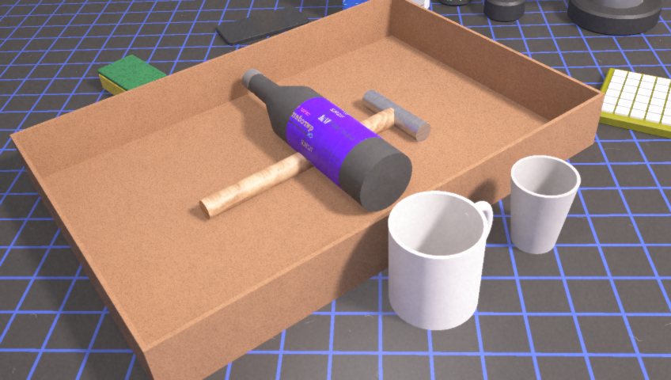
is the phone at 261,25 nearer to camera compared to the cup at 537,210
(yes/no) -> No.
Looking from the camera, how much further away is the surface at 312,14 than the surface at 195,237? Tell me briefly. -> Close to 0.427m.
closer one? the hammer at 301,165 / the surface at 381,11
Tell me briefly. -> The closer one is the hammer at 301,165.
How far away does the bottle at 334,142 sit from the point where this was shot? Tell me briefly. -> Around 0.748m.
